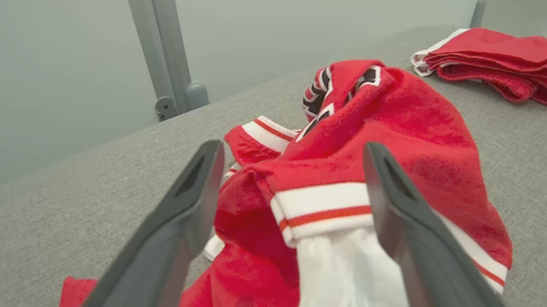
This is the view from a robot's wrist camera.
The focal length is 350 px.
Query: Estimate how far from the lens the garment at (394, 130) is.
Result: 170 millimetres
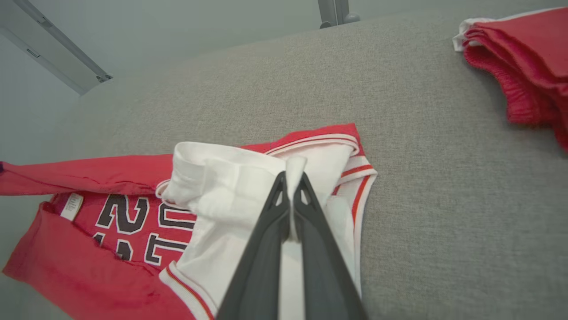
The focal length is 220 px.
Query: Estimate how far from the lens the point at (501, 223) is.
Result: 131 millimetres
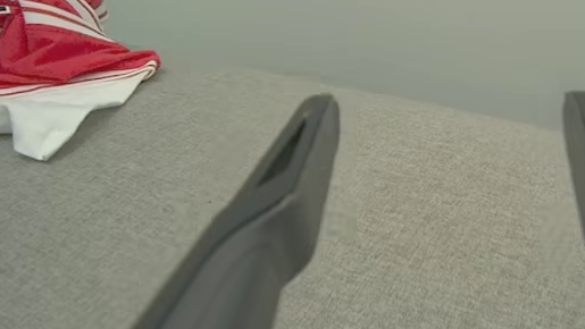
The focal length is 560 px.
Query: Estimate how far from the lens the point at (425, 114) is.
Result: 353 millimetres
